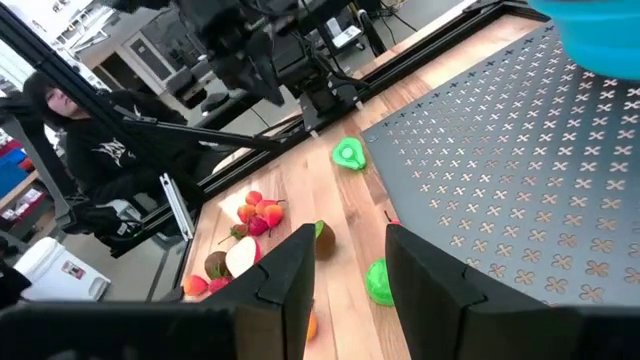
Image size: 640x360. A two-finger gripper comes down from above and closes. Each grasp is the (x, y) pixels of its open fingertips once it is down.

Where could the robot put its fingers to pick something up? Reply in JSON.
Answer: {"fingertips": [[318, 273], [345, 221]]}

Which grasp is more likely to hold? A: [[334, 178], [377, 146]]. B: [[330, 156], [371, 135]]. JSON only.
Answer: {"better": "A", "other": "slips"}

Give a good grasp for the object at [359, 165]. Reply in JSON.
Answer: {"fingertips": [[333, 168], [371, 152]]}

